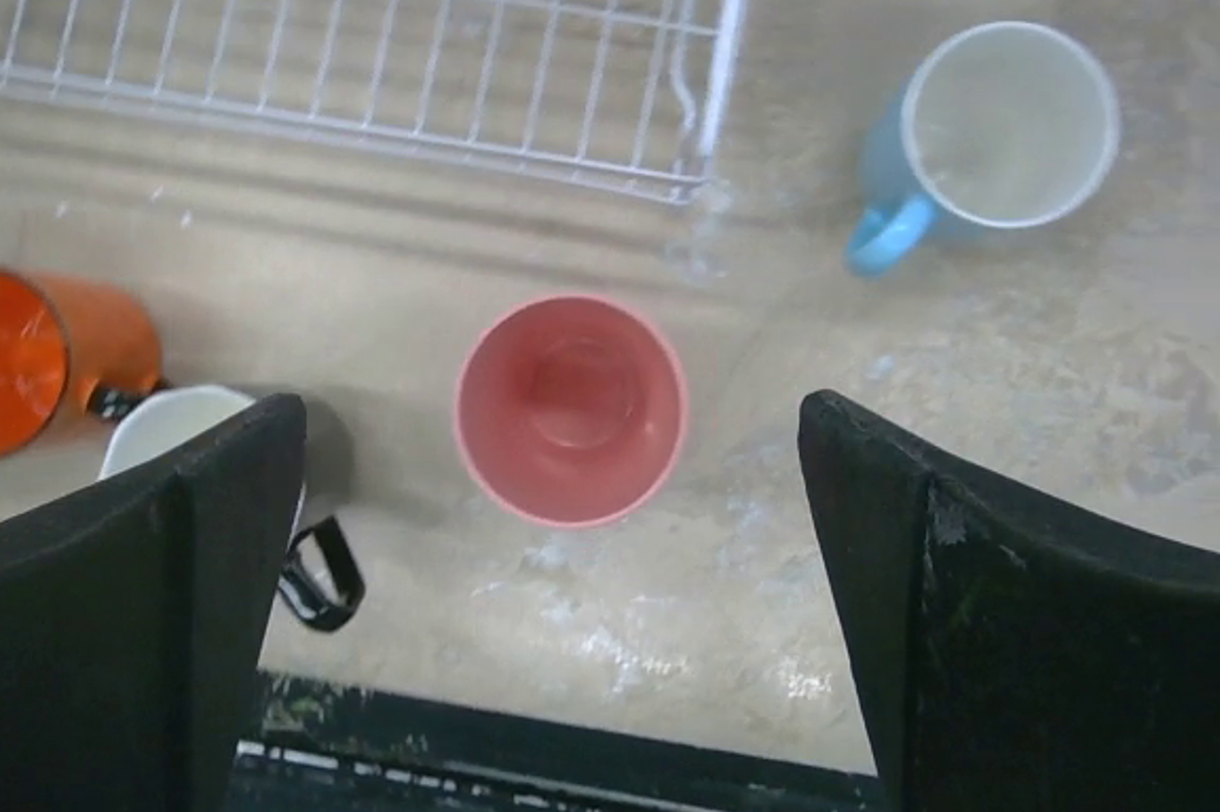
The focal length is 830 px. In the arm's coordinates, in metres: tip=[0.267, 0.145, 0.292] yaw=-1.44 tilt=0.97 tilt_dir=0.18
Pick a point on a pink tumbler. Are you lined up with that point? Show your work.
Pink tumbler: pixel (574, 404)
Spot straight below the gripper: (593, 395)
Gap right in the image ≈ -0.011 m
Gap up in the image ≈ -0.005 m
Image right, in the arm's axes = (cos(yaw), sin(yaw)) = (cos(-1.44), sin(-1.44)) = (0.130, -0.991)
Image up, in the arm's axes = (-sin(yaw), cos(yaw)) = (0.991, 0.130)
Move = gap right × image right + gap up × image up = -0.011 × (0.130, -0.991) + (-0.005) × (0.991, 0.130) = (-0.006, 0.010) m
Target = tip + move = (0.267, 0.145) + (-0.006, 0.010) = (0.261, 0.155) m
Distance to move = √((-0.006)² + 0.010²) = 0.012 m
Lined up (within 0.02 m)? 0.012 < 0.02, so yes
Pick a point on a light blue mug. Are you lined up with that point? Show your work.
Light blue mug: pixel (1001, 136)
Spot straight below the gripper: (593, 395)
Gap right in the image ≈ 0.202 m
Gap up in the image ≈ 0.127 m
Image right, in the arm's axes = (cos(yaw), sin(yaw)) = (cos(-1.44), sin(-1.44)) = (0.130, -0.991)
Image up, in the arm's axes = (-sin(yaw), cos(yaw)) = (0.991, 0.130)
Move = gap right × image right + gap up × image up = 0.202 × (0.130, -0.991) + 0.127 × (0.991, 0.130) = (0.152, -0.184) m
Target = tip + move = (0.267, 0.145) + (0.152, -0.184) = (0.419, -0.039) m
Distance to move = √(0.152² + (-0.184)²) = 0.239 m
Lined up (within 0.02 m)? 0.239 ≥ 0.02, so no
